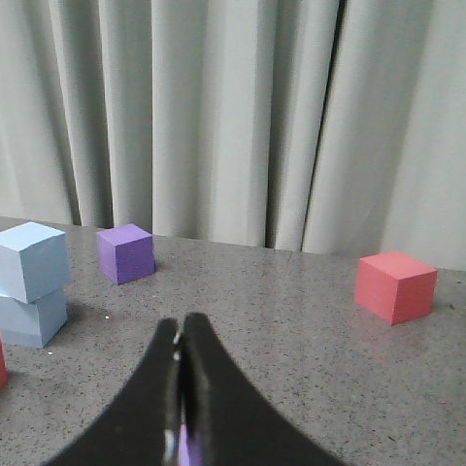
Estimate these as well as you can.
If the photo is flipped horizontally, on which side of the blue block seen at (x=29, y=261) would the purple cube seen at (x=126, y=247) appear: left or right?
left

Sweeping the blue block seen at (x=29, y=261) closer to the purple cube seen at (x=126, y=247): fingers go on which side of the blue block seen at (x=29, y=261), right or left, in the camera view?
left

